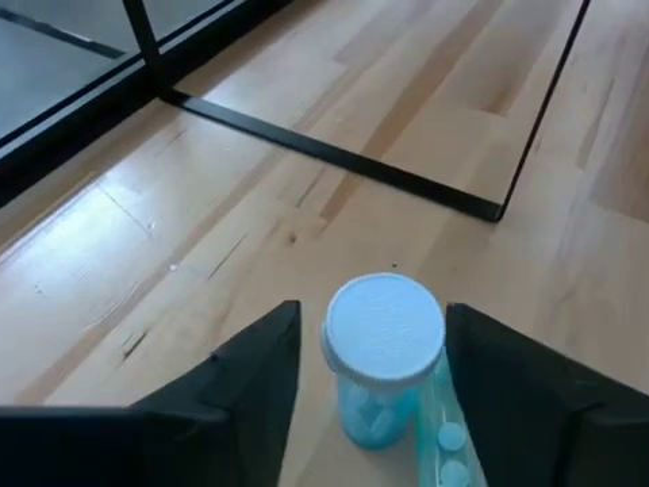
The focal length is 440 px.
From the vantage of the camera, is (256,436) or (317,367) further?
(317,367)

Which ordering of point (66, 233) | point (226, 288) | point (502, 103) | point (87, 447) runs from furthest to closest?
point (502, 103), point (66, 233), point (226, 288), point (87, 447)

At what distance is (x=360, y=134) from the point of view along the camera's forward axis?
0.755 feet

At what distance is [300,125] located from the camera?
238 millimetres

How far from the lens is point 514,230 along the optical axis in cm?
18.5

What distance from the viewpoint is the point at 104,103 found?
0.776 feet

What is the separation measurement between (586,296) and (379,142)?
0.393 feet

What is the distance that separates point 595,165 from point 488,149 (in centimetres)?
5.1

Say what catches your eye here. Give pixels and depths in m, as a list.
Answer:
- blue bottle (381,332): 0.087 m

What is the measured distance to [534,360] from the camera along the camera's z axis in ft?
0.24

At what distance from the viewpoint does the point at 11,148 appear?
0.677 ft

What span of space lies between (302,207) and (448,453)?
11.6 cm

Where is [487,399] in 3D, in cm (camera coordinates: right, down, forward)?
(3.1, 3.0, 8.2)

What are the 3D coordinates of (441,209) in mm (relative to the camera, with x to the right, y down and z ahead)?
(53, -15, 195)

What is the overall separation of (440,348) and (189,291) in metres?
0.12

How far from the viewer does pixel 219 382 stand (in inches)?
2.58

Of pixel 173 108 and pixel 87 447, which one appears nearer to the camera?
pixel 87 447

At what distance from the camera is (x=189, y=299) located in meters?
0.17
